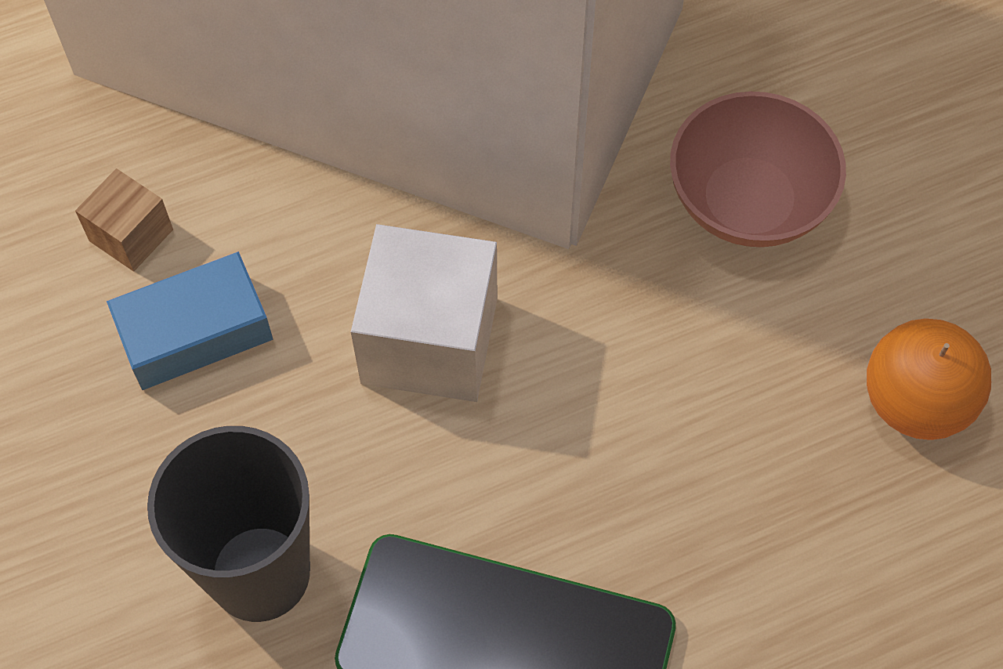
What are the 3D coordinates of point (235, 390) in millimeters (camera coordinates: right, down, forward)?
(-139, 29, 851)

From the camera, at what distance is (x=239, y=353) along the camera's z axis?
33.89 inches

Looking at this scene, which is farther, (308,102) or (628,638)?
(308,102)

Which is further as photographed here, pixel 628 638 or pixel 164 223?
pixel 164 223

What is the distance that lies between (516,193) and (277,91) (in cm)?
13.8

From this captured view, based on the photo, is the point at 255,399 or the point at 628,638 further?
the point at 255,399

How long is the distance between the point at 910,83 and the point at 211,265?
1.341 feet

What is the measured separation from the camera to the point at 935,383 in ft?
2.602

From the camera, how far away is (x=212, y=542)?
79.5cm

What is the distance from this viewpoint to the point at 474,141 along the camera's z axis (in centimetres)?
83.0

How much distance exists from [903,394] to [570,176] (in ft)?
0.646

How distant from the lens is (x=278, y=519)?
0.799 m

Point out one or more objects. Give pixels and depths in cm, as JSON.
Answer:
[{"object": "block", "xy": [425, 312], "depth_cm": 80.2}]

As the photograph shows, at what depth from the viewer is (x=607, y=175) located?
0.907m

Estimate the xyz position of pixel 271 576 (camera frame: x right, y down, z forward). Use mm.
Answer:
(-102, 107, 723)

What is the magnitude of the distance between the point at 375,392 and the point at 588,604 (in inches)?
6.26

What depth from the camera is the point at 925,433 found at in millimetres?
809

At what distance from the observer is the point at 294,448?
837mm
